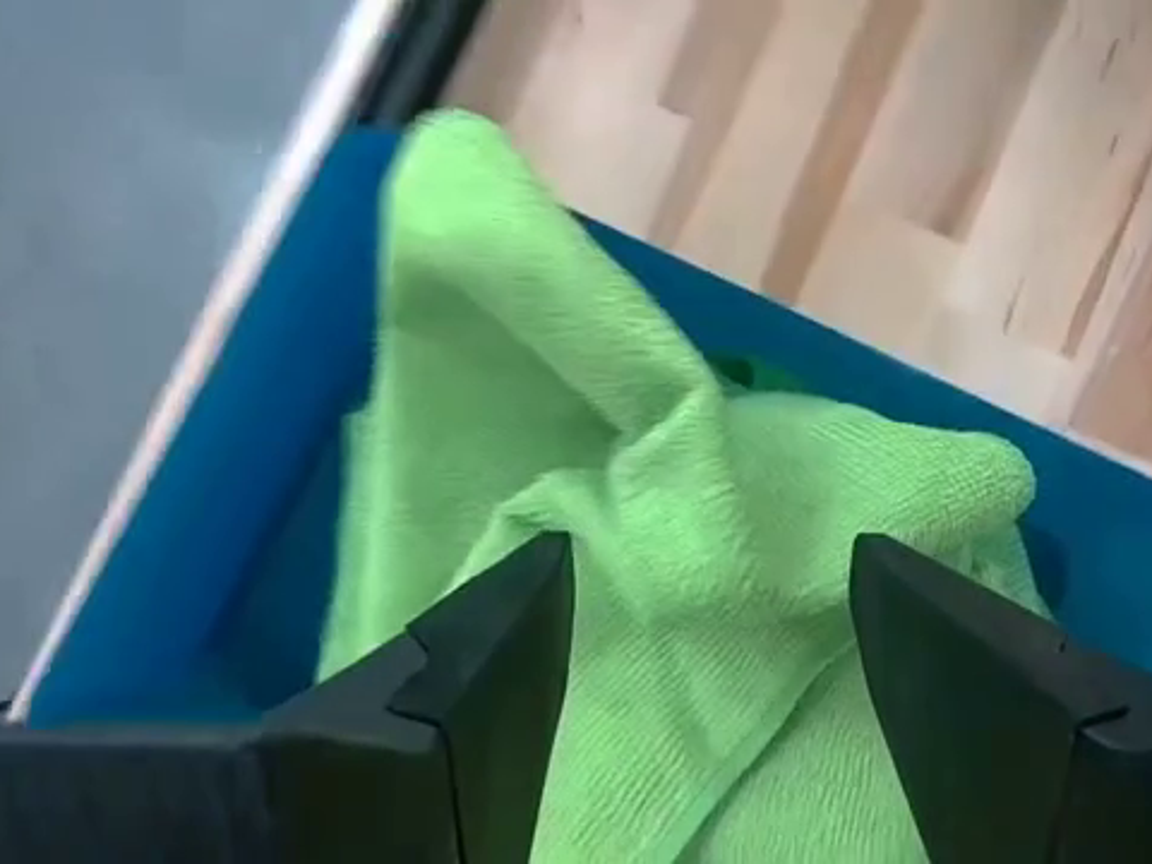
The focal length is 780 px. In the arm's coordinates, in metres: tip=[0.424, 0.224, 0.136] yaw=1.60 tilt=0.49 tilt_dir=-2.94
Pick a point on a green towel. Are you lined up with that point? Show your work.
Green towel: at (670, 550)
Where the gripper would land: (723, 568)
Error right in the picture ≈ -0.010 m
Error up in the picture ≈ 0.002 m
Picture right, in the arm's axes = (cos(yaw), sin(yaw)) = (cos(1.60), sin(1.60)) = (-0.029, 1.000)
Picture up, in the arm's axes = (-sin(yaw), cos(yaw)) = (-1.000, -0.029)
Move = error right × picture right + error up × picture up = -0.010 × (-0.029, 1.000) + 0.002 × (-1.000, -0.029) = (-0.002, -0.010) m
Target = tip + move = (0.424, 0.224) + (-0.002, -0.010) = (0.422, 0.214) m
Length of the move = √((-0.002)² + (-0.010)²) = 0.010 m
Lined up (within 0.02 m)? 0.010 < 0.02, so yes
